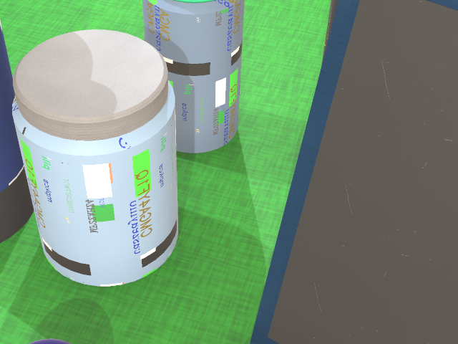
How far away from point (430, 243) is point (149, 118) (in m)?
0.15

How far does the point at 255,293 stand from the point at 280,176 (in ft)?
0.34

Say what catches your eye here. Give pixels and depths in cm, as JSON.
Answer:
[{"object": "jar", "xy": [99, 154], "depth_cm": 35.8}]

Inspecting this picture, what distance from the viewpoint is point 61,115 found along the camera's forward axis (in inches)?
13.71

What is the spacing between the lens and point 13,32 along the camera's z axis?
24.63 inches

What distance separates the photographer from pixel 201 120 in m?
0.50

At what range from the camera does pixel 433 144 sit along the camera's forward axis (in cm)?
30.2

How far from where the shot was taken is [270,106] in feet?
1.85

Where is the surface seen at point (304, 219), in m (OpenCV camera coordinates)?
(0.036, 0.023, 0.351)

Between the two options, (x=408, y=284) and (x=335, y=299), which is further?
(x=335, y=299)

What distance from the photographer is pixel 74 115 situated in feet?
1.14

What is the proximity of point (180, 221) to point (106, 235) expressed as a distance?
0.09 m

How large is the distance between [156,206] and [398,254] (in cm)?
14.0

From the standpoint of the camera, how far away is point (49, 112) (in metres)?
0.35

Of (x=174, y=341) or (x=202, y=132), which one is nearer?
(x=174, y=341)

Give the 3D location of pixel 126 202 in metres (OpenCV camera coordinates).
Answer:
(-0.054, 0.016, 0.387)

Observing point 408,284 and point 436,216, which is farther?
point 408,284

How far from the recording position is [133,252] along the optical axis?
417 mm
